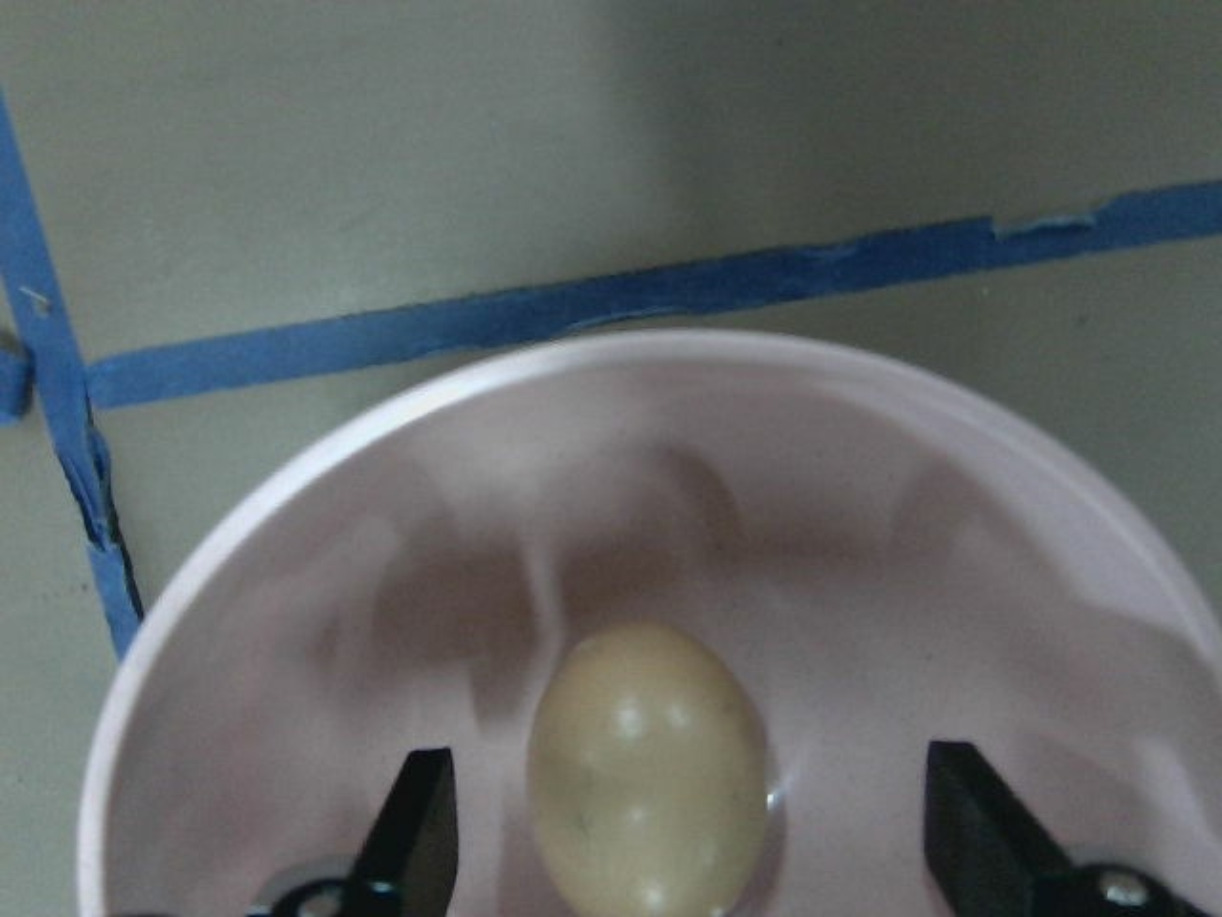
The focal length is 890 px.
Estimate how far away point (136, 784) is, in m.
0.11
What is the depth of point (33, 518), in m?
0.17
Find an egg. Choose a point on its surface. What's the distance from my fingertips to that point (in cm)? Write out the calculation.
Where the fingertips would meet: pixel (684, 779), depth ≈ 16.0 cm
Egg: pixel (646, 782), depth ≈ 14.3 cm
Forward = object depth - fingertip depth = 14.3 - 16.0 = -1.7 cm
Right of the fingertips ≈ -0.8 cm
Down from the fingertips ≈ -0.6 cm
Straight-line distance = √(forward² + right² + down²) = √((-1.7)² + (-0.8)² + (-0.6)²) = 2.0 cm
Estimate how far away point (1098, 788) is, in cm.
13.1
